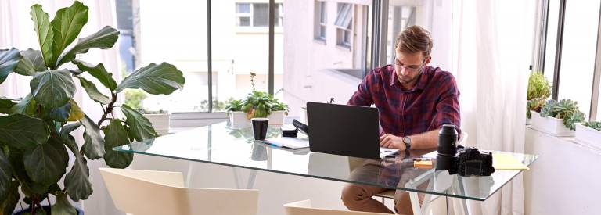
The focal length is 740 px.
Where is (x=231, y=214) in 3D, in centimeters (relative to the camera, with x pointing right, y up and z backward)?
(-26, -40, -276)

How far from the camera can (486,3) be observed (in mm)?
4137

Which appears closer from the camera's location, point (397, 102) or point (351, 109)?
point (351, 109)

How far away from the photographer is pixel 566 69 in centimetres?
446

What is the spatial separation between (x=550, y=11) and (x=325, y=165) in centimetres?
232

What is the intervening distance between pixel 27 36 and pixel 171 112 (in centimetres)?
107

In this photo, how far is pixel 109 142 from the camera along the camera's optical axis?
3217mm

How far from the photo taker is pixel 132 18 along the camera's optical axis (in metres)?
4.61

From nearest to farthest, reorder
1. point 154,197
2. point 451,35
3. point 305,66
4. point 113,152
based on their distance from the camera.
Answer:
point 154,197 → point 113,152 → point 451,35 → point 305,66

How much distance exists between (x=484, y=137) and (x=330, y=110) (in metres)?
1.68

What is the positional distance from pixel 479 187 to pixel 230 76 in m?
2.77

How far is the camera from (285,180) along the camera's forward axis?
172 inches

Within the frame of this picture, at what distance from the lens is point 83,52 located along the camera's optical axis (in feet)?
10.5

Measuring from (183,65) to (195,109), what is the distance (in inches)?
24.8

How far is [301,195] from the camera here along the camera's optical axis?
440 centimetres

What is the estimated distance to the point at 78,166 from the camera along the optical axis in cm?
309

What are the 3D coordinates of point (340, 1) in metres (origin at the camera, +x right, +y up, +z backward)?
(0.28, 0.76, -5.27)

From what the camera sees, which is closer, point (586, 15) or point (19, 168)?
point (19, 168)

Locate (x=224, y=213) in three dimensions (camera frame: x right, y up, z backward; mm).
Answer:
(-284, -397, -2762)

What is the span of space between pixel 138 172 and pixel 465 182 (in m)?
1.35

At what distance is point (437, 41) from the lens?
4.38 metres

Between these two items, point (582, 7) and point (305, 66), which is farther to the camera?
point (305, 66)

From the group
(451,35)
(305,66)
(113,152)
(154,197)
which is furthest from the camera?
(305,66)
